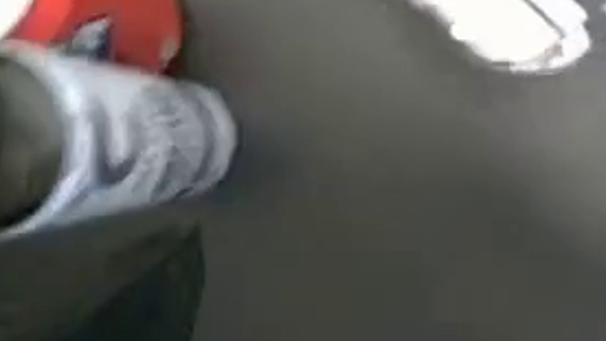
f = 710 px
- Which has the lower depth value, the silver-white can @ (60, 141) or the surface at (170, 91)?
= silver-white can @ (60, 141)
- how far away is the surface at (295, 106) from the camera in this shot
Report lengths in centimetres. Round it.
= 35
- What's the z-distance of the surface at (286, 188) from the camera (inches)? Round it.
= 14
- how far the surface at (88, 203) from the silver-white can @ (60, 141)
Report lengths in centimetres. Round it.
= 3
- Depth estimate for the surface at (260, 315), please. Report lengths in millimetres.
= 362
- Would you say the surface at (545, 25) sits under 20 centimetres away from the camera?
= no
